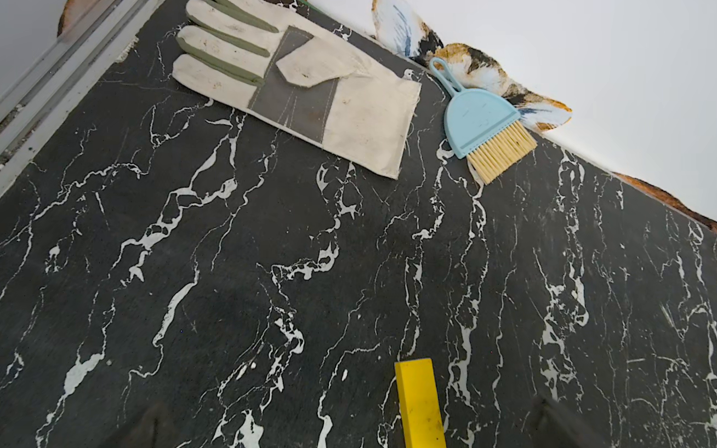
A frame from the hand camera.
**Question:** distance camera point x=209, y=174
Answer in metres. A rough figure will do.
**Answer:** Looks like 0.32 metres.

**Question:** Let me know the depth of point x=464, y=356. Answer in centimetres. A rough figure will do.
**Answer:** Roughly 35 centimetres from the viewpoint.

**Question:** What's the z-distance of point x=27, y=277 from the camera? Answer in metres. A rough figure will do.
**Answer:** The depth is 0.26 metres.

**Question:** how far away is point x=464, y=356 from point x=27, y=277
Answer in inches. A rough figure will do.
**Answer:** Around 14 inches, point to point.

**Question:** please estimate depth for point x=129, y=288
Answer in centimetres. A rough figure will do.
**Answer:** Close to 28 centimetres.

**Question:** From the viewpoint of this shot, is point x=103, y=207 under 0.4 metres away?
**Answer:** yes

